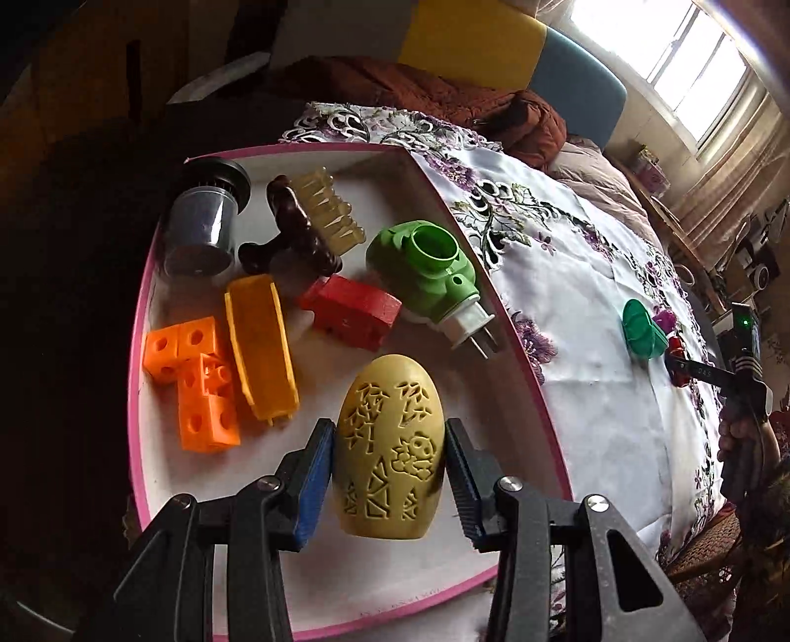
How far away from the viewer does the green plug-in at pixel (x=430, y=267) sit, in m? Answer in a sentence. The green plug-in at pixel (x=430, y=267) is at a depth of 0.148 metres.
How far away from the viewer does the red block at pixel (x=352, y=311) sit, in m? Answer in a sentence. The red block at pixel (x=352, y=311) is at a depth of 0.140 metres.
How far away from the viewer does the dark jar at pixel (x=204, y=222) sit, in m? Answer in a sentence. The dark jar at pixel (x=204, y=222) is at a depth of 0.129 metres.
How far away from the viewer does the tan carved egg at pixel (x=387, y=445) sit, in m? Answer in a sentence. The tan carved egg at pixel (x=387, y=445) is at a depth of 0.096 metres.
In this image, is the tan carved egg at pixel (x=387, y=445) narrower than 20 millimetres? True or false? false
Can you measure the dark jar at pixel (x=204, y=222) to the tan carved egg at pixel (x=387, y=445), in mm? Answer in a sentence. As the crow flies, the dark jar at pixel (x=204, y=222) to the tan carved egg at pixel (x=387, y=445) is 141 millimetres.
